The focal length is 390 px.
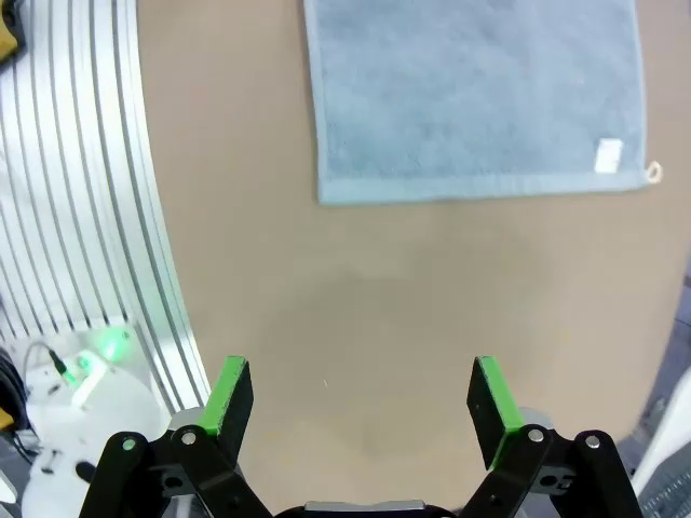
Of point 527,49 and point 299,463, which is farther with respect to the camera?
point 299,463

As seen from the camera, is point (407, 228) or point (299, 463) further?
point (299, 463)

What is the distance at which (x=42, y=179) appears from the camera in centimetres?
35.5

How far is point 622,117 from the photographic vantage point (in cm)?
29.7

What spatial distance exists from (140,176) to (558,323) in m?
0.477

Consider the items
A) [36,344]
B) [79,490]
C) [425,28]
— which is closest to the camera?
[425,28]

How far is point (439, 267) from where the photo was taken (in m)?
0.320

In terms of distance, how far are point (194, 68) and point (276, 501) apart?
438mm

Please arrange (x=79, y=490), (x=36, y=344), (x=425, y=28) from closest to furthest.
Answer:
(x=425, y=28)
(x=79, y=490)
(x=36, y=344)

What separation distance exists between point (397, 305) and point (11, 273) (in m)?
0.494

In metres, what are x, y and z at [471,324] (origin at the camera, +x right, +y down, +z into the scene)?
(0.113, 0.053, 0.345)

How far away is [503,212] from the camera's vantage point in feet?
1.024

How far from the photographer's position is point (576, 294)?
1.173ft

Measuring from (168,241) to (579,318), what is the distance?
0.405 m

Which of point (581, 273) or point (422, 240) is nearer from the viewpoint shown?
point (422, 240)

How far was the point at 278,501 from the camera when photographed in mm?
390

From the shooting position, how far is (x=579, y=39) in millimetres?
265

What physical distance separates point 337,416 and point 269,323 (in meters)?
0.119

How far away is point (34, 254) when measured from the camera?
381 millimetres

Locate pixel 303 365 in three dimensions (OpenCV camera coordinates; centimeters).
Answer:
(-3.8, 8.5, 33.1)

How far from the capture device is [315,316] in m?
0.317

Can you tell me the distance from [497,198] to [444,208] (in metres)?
0.049

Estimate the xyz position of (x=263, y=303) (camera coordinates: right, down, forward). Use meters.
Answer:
(-0.066, 0.029, 0.306)
